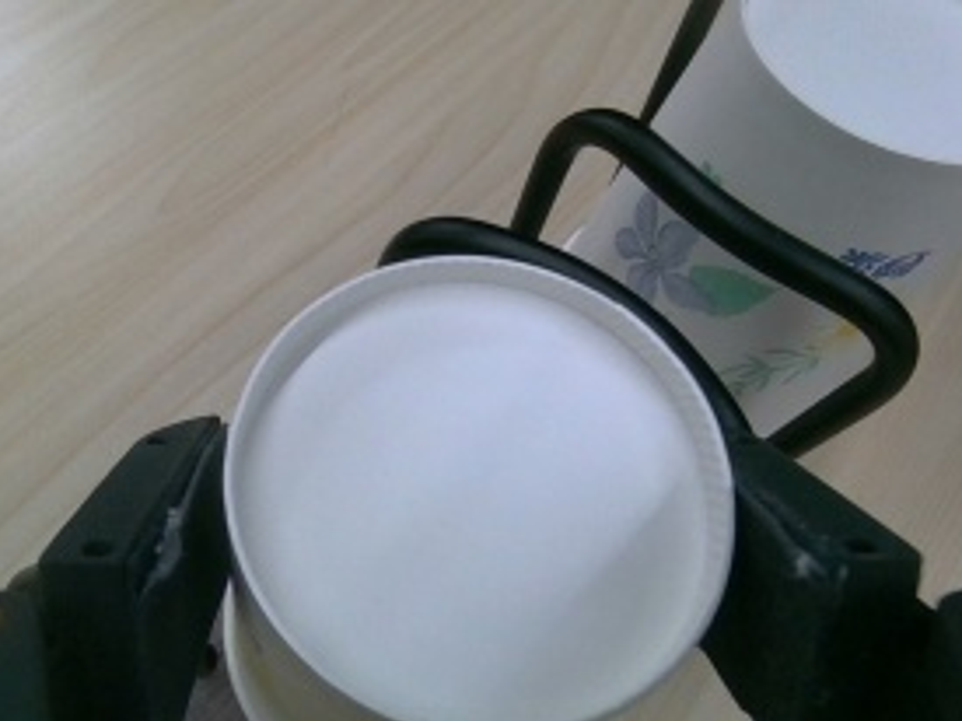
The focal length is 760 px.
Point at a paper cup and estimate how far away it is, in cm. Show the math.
Pixel: (481, 474)
Endpoints: (237, 541), (730, 531)
Apparent size = sqrt((730 - 237)**2 + (541 - 531)**2) = 493 px
Real size ~ 5.2 cm
Distance = focal length * real size / apparent size = 760 * 5.2 / 493 = 8.0 cm
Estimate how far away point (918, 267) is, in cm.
12.4
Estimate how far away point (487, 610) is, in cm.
7.8
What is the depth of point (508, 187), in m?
0.283
